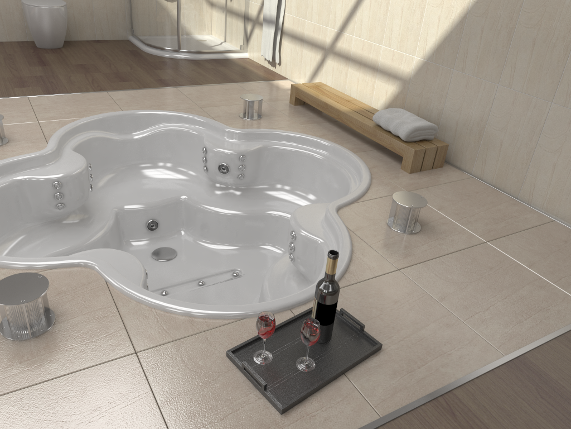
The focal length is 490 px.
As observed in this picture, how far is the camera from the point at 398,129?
2713mm

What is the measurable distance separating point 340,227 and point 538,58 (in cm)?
124

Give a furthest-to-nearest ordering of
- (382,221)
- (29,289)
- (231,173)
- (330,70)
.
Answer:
(330,70)
(231,173)
(382,221)
(29,289)

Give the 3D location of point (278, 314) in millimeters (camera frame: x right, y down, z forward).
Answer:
(-23, 323, 1606)

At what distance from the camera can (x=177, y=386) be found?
1.32 meters

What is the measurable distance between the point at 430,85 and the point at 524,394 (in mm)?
1956

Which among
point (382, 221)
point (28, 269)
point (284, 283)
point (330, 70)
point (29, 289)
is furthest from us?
point (330, 70)

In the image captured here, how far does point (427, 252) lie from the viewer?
2.01 metres

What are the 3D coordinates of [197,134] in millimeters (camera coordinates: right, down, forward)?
(-550, -501, 3096)

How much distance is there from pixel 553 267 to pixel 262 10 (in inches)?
132

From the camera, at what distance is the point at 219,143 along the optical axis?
9.67 feet

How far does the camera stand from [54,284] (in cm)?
163

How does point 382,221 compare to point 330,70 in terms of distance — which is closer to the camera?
point 382,221

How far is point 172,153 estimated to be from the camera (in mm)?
3217

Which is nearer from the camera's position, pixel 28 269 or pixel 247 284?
pixel 28 269

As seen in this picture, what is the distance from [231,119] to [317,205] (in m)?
1.11

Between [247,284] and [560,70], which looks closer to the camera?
[560,70]

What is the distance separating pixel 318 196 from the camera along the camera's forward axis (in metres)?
3.03

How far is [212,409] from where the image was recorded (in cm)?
127

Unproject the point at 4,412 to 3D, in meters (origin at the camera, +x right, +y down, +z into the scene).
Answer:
(-0.69, 0.48, 1.21)

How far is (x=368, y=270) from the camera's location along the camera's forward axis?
1.86m

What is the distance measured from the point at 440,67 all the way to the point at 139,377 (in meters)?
2.32

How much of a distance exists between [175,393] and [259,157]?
1893 mm
